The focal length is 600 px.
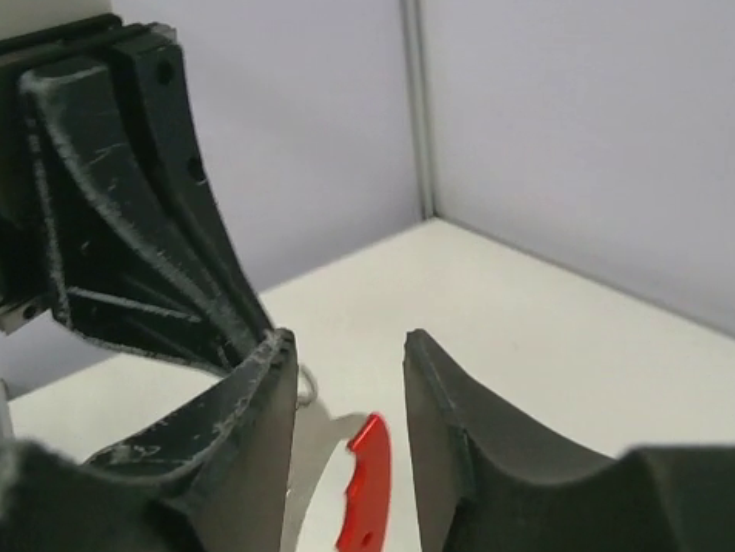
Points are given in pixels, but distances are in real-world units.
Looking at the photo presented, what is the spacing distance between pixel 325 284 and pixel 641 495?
863 mm

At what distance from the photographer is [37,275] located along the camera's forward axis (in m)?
0.205

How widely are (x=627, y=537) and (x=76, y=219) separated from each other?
191 millimetres

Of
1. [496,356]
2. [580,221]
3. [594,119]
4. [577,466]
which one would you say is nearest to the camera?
[577,466]

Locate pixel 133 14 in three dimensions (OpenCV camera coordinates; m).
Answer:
(-0.286, -0.320, 0.720)

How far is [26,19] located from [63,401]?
65.9 centimetres

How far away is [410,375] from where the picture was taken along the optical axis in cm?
12.9

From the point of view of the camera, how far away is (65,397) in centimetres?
73.2

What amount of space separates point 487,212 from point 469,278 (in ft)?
0.541

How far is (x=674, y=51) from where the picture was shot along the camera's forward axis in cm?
63.2

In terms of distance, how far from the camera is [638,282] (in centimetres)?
77.8

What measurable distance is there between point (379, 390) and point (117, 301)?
489 mm

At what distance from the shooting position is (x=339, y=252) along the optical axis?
1029 mm

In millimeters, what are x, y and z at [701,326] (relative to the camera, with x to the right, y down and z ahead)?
(385, 58, 692)

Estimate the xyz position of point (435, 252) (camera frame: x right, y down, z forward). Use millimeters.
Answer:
(106, -38, 942)

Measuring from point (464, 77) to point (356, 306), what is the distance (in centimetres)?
38.4

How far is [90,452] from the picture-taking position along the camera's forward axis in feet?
2.089

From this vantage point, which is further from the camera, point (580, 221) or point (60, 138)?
point (580, 221)

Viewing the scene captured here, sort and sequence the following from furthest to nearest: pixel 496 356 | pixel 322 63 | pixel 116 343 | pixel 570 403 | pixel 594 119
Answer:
1. pixel 322 63
2. pixel 594 119
3. pixel 496 356
4. pixel 570 403
5. pixel 116 343

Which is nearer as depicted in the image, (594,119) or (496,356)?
(496,356)

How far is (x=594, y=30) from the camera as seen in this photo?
0.699 meters

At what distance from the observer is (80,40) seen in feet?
0.574

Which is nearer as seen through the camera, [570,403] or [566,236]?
[570,403]
